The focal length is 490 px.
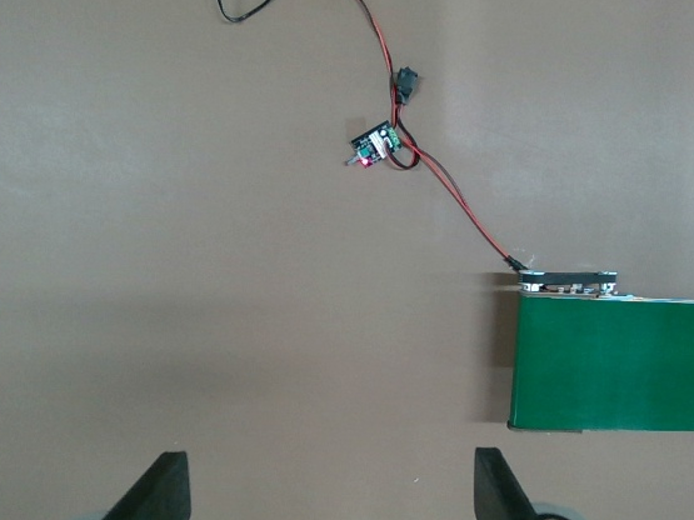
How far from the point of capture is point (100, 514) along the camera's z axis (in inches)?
23.88

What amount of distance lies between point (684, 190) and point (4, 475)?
90.4 centimetres

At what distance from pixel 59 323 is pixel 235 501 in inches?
12.13

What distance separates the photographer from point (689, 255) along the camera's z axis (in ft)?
1.888

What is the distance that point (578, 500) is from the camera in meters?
0.604

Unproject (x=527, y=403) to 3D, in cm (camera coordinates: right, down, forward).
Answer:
(20.0, 15.9, 52.2)

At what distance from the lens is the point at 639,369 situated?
0.517 meters

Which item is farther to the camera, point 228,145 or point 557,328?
point 228,145

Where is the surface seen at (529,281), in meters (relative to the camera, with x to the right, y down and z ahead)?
(0.197, 0.024, 0.514)

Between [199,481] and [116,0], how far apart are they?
0.573 metres

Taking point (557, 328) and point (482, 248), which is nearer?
point (557, 328)

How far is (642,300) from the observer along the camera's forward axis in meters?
0.514

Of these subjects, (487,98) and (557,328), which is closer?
(557,328)

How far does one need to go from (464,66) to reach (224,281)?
375 mm

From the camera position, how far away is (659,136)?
0.563m

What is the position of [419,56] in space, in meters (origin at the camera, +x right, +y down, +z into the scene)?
(0.083, -0.232, 0.558)

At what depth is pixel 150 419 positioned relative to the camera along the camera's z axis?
0.596 metres

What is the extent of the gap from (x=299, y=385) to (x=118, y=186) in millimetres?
317

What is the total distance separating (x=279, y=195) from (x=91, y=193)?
217mm

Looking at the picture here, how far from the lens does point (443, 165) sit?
56.9cm

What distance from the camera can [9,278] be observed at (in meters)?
0.582
